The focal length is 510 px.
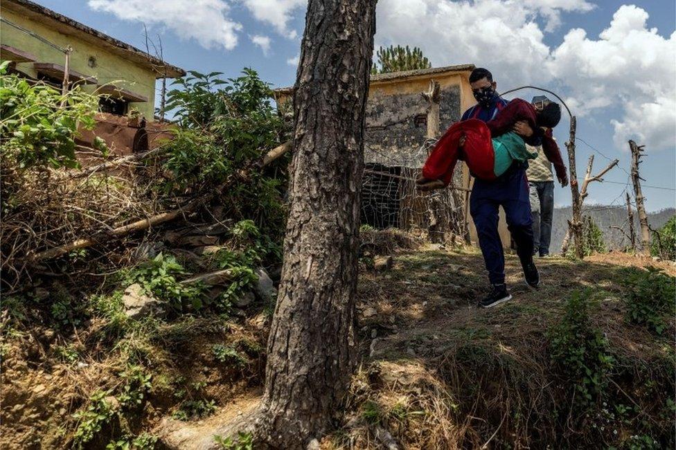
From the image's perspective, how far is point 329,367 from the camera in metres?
2.81

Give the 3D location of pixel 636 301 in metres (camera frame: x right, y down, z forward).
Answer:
(2.18, 0.56, 3.72)

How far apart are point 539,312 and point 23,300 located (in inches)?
137

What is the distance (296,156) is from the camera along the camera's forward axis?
9.72 feet

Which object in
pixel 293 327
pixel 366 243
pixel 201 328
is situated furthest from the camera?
pixel 366 243

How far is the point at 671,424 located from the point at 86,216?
4095 mm

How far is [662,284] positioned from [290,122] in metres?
3.25

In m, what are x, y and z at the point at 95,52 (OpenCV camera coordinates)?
(-5.48, -3.90, 11.51)

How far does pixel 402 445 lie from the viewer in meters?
2.71

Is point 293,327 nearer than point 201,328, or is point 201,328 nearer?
point 293,327

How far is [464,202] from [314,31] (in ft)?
18.2

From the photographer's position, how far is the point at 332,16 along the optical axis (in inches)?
116

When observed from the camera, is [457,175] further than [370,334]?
Yes

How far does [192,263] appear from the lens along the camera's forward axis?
3852 mm

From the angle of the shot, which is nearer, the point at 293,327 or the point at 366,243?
the point at 293,327

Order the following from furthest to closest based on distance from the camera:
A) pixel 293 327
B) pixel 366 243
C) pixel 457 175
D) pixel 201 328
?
pixel 457 175, pixel 366 243, pixel 201 328, pixel 293 327

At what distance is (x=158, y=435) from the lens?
298 cm

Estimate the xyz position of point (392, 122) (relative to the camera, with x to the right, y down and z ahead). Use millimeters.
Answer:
(1058, -1989, 9922)

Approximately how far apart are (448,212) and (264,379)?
467 centimetres

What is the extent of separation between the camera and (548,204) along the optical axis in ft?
23.1

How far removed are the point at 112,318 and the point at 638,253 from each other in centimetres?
912

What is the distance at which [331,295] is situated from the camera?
9.32ft

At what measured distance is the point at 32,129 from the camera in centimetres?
311
